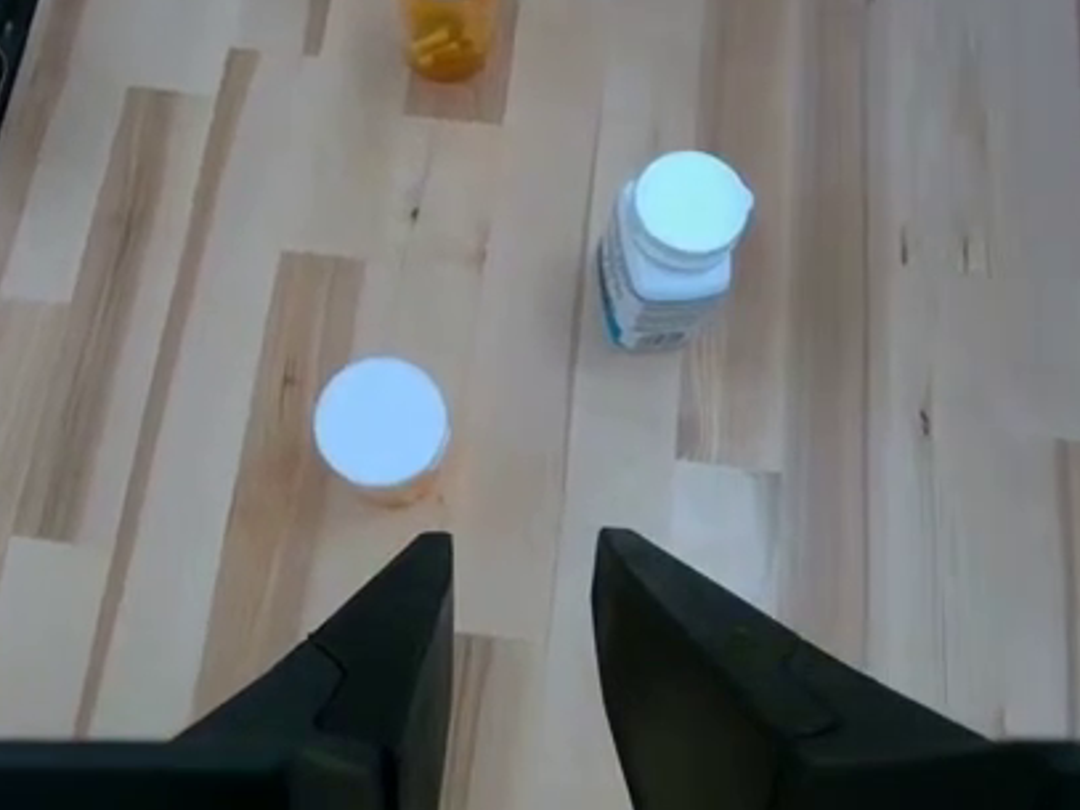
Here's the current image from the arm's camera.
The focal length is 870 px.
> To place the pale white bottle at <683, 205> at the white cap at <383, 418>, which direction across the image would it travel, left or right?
Left.
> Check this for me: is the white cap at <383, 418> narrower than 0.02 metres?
No.
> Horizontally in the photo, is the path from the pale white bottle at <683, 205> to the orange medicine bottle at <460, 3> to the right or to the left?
Left.
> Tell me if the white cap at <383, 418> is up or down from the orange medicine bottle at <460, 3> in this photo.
Down.
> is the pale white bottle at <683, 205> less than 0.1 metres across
Yes.
